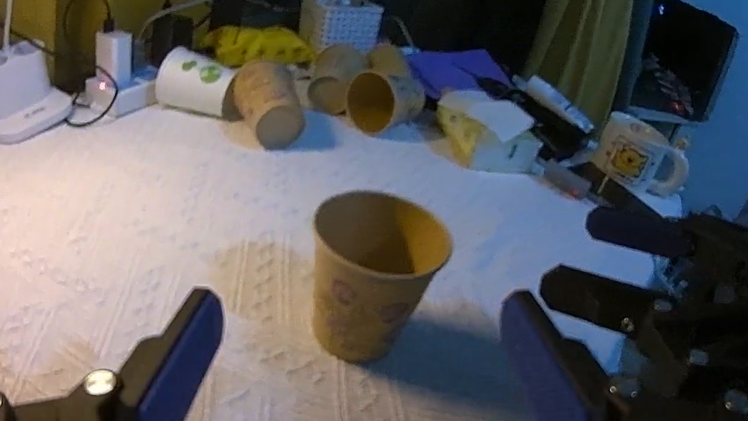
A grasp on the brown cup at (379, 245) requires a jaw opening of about 0.06 meters.
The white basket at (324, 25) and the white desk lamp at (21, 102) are 0.41 meters apart.
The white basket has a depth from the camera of 0.57 meters.
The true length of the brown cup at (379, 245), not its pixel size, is 0.09 meters.
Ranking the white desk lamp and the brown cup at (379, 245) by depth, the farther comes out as the white desk lamp.
